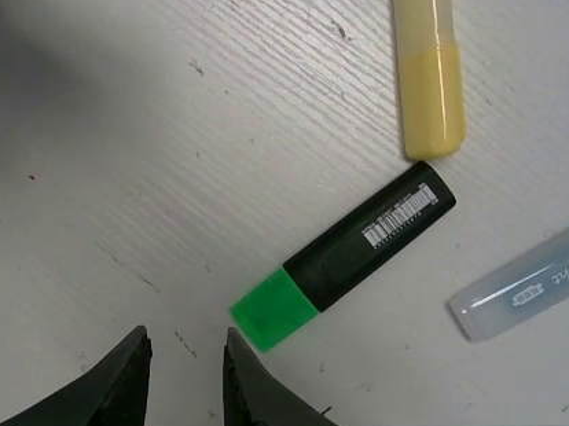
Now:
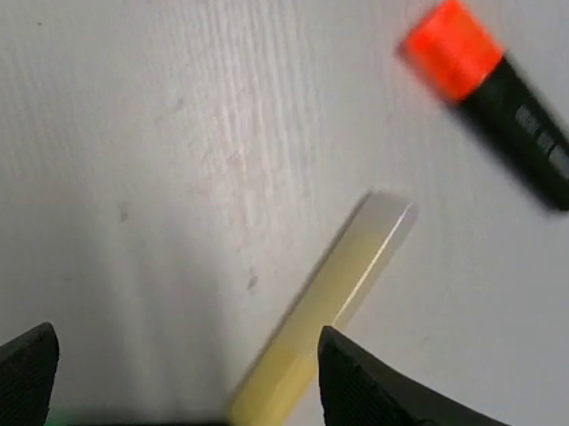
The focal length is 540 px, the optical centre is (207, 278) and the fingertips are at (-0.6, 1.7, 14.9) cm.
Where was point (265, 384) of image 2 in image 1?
[418, 98]
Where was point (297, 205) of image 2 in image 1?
out of view
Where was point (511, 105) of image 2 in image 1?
out of view
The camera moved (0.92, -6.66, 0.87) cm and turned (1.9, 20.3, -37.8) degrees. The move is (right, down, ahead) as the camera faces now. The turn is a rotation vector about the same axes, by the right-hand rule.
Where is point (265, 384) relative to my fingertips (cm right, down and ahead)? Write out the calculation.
Match in image 1: (418, 98)
Lens distortion: small
Without the rotation = (418, 98) rotated by (-1.9, -20.3, 37.8) degrees = (281, 225)
Parallax in y = 225 − 384 = -159 px
Pixels from centre = 225 − 278 = -53 px
Depth = (focal length × move down − pixels from centre × move ahead) / parallax = (540 × (-6.66) − (-53) × 0.87) / (-159) = (-3596.4 − (-46.11)) / (-159) = -3550.29 / (-159) = 22.3 cm
Right of the camera = (x − centre x) × depth / focal length = (265 − 207) × 22.3 / 540 = 2.4 cm
Down from the camera = (y − centre y) × depth / focal length = (384 − 278) × 22.3 / 540 = 4.4 cm
Offset = (right, down, depth) − fingertips = (2.4, 4.4, 22.3) − (-0.6, 1.7, 14.9) = (3.0, 2.7, 7.4) cm
Between the fingers? no
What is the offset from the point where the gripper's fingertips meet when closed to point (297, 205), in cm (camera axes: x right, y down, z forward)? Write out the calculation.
Match in image 1: out of view, so can't triangulate
Depth by eye ≈ 22.8 cm
Right of the camera = (x − centre x) × depth / focal length = (297 − 207) × 22.8 / 540 = 3.8 cm
Down from the camera = (y − centre y) × depth / focal length = (205 − 278) × 22.8 / 540 = -3.1 cm
Offset = (right, down, depth) − fingertips = (3.8, -3.1, 22.8) − (-0.6, 1.7, 14.9) = (4.4, -4.8, 7.9) cm
Between the fingers? no
